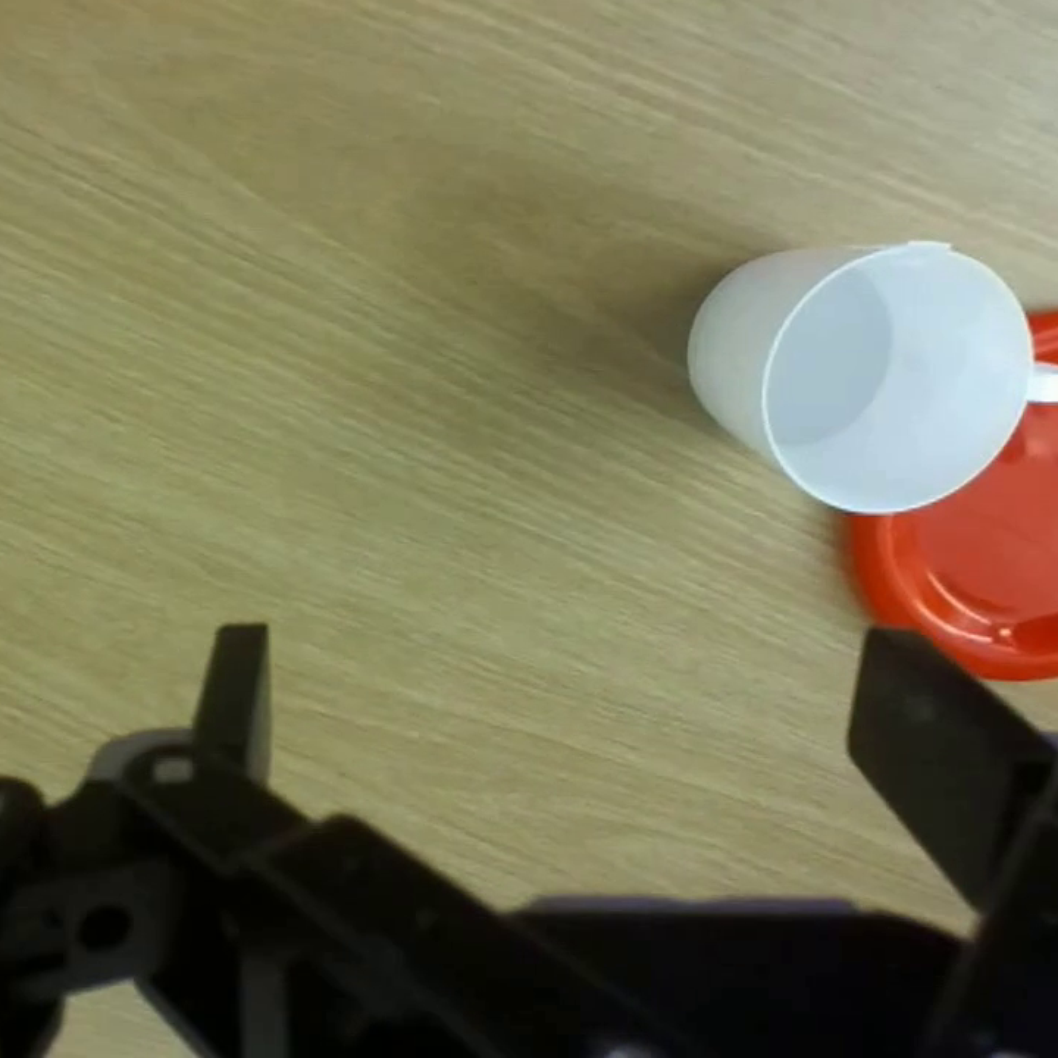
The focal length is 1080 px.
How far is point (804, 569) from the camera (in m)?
0.402
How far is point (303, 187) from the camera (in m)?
0.365
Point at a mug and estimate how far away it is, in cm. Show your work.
Position in the image: (942, 384)
Endpoints: (695, 392), (1037, 368)
Span in pixels = sqrt((1037 - 695)**2 + (392 - 368)**2) = 343 px
Physical span ~ 10.0 cm
Distance = focal length * physical span / span in pixels = 1080 * 10.0 / 343 = 31.5 cm
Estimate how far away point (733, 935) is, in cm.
9.3
